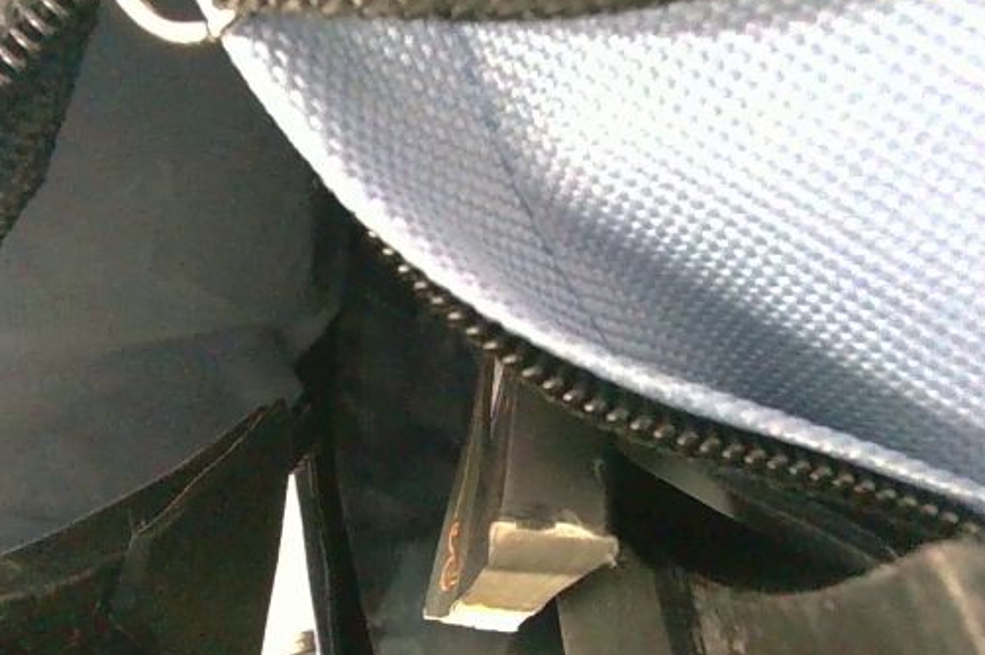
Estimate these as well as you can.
[request] What's the straight-line gap from fingertip to the dark book at pixel (518, 524)?
A: 101 millimetres
B: 61 millimetres
[reply] B
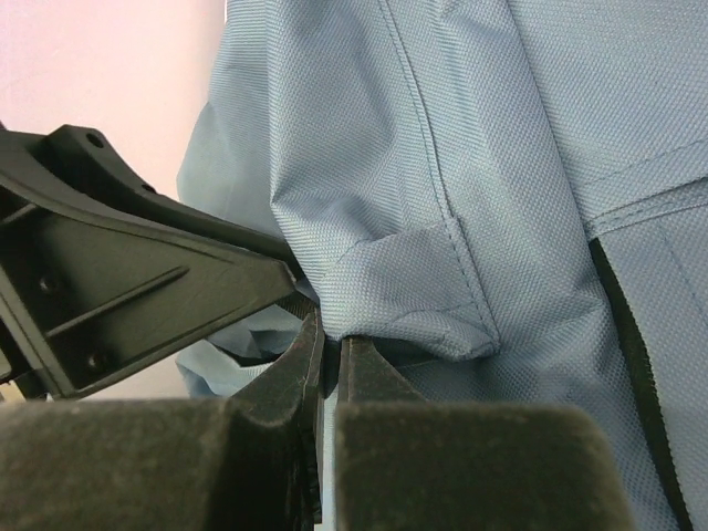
[request] What's the straight-line gap from fingertip to the student bag at pixel (498, 133)?
A: 44 millimetres
B: 140 millimetres
C: 78 millimetres
[reply] C
